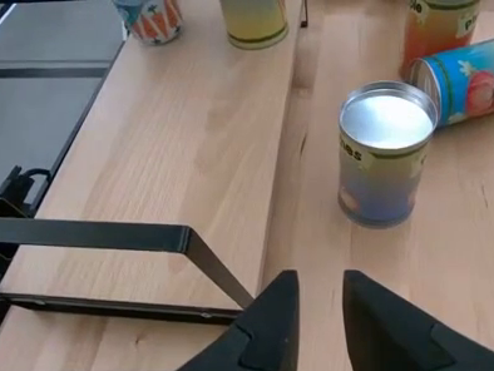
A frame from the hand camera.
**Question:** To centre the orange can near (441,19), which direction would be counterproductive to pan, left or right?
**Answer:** Left.

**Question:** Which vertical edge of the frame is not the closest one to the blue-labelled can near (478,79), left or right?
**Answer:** Left.

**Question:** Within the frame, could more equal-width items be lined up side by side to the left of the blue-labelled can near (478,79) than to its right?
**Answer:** Yes.

